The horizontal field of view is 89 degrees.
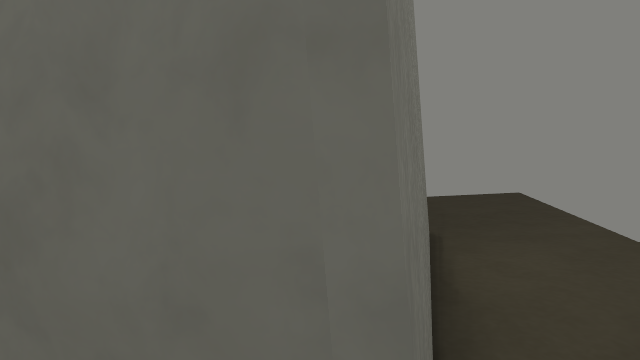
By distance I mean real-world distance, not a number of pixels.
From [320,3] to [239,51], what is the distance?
0.122 metres

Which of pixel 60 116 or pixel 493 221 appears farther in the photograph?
pixel 493 221

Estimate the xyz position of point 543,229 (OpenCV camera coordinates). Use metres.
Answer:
(2.304, 0.510, 3.389)

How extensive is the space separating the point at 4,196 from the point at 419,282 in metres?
0.822

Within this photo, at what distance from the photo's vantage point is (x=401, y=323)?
395 mm

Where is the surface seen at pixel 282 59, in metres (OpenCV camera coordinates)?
(-0.048, -0.153, 0.417)

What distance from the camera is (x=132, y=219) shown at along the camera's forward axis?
51.4cm

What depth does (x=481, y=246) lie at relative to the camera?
9.769 ft

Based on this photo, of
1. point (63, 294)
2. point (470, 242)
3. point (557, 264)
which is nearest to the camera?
point (63, 294)

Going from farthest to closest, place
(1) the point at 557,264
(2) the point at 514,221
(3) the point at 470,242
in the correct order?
1. (2) the point at 514,221
2. (3) the point at 470,242
3. (1) the point at 557,264

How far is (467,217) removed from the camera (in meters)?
4.323

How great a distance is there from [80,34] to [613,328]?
220.1 cm

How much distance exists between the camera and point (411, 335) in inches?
16.17

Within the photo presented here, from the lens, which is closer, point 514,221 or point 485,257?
point 485,257

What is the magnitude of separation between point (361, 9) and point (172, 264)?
0.439 metres

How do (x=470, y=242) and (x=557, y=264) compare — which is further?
(x=470, y=242)

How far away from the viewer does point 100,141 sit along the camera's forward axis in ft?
1.714

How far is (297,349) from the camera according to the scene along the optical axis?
0.441m

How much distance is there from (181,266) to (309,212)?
0.224 m

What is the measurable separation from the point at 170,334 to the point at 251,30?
462mm

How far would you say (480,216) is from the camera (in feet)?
14.164

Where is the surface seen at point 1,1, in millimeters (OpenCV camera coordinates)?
(-551, -309, 569)

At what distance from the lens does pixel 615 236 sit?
293.8 centimetres
